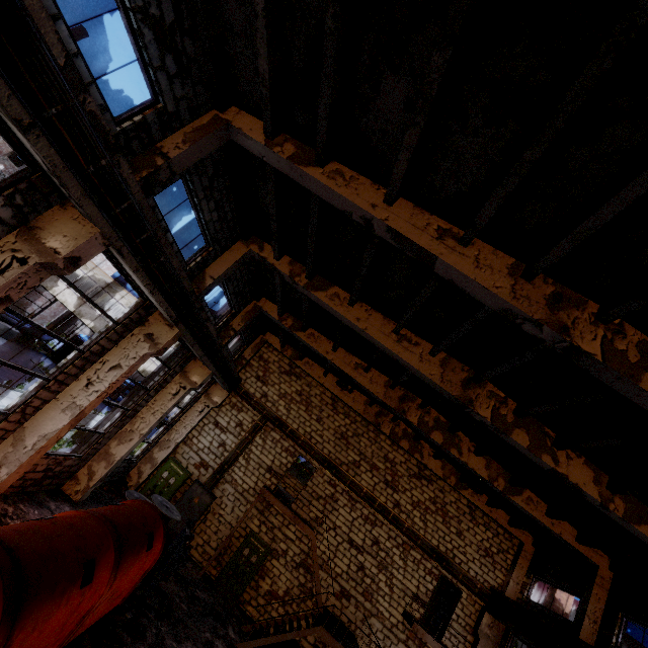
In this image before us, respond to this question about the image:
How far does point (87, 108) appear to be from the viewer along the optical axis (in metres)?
4.48

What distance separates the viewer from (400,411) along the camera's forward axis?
13.9m

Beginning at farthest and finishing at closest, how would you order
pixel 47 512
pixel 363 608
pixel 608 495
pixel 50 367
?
1. pixel 50 367
2. pixel 363 608
3. pixel 47 512
4. pixel 608 495

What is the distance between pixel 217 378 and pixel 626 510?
48.4 ft

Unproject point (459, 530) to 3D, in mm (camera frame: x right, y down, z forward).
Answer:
(6871, 10473, 16469)

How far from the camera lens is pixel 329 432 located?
17.8 meters

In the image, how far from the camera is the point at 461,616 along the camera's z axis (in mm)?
15039

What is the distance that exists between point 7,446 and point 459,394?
40.0ft

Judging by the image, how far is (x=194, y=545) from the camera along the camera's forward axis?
1517 cm

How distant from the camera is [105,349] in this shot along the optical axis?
9180mm

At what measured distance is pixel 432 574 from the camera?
15594mm

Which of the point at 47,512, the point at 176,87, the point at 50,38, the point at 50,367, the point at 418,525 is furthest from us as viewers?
the point at 50,367

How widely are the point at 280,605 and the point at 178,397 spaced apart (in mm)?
10541

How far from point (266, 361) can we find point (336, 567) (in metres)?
10.8

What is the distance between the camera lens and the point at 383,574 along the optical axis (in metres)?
15.4

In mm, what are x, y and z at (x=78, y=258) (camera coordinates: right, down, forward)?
(-4313, -1147, 5691)

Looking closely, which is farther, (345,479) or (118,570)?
(345,479)

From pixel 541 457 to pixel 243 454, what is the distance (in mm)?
13306

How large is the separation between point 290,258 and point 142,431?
8.89 meters

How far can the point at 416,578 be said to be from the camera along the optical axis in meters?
15.5

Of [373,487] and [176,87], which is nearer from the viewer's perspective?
[176,87]

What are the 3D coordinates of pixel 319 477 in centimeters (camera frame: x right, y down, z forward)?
(-24, 798, 1686)

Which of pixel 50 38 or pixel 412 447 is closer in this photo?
pixel 50 38
